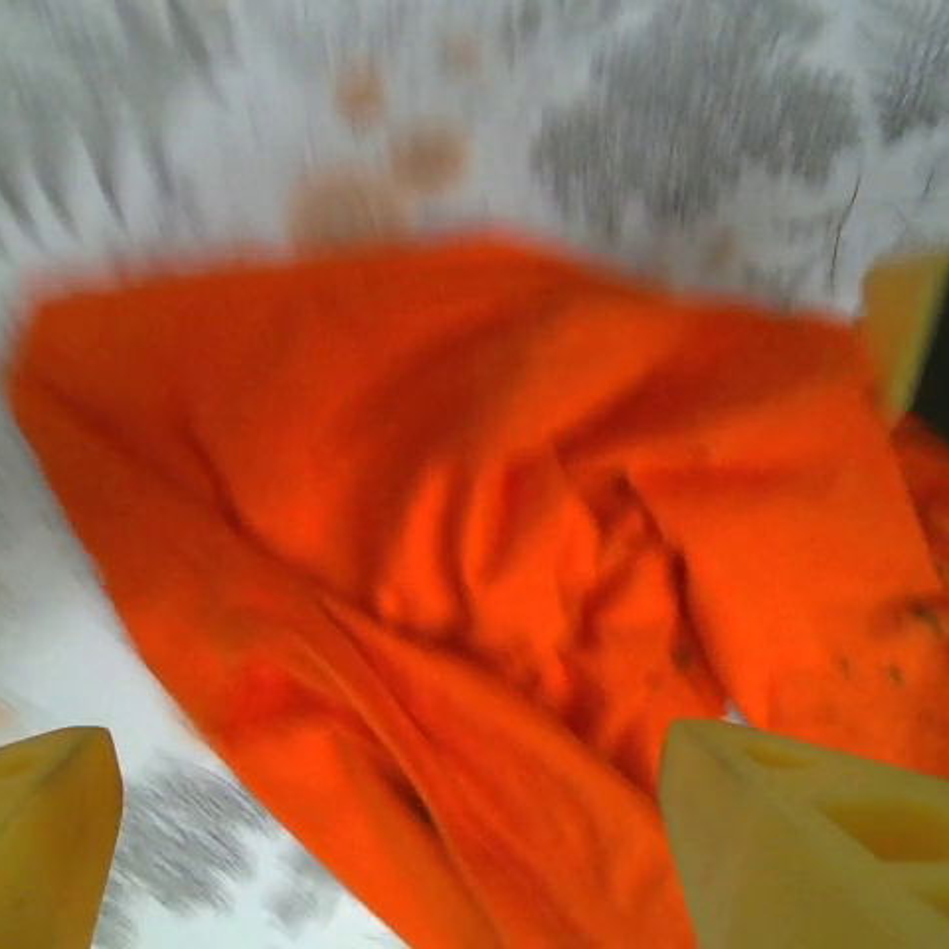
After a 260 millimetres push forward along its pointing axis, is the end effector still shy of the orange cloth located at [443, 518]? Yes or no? no
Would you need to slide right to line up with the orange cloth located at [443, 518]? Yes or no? yes
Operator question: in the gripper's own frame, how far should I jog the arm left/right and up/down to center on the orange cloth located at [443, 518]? right by 19 millimetres, then down by 42 millimetres
